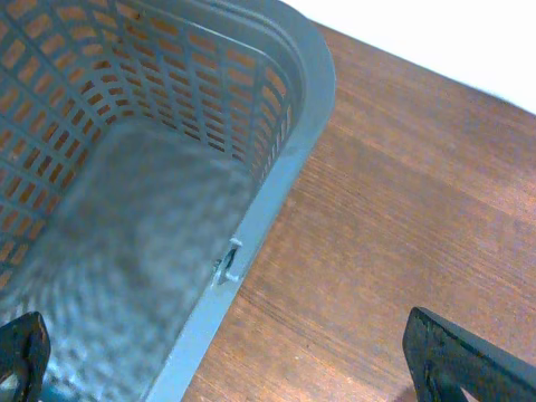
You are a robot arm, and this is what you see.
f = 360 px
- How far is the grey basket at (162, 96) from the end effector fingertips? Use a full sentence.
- The distance separating the grey basket from the fingertips is 36.7 cm.
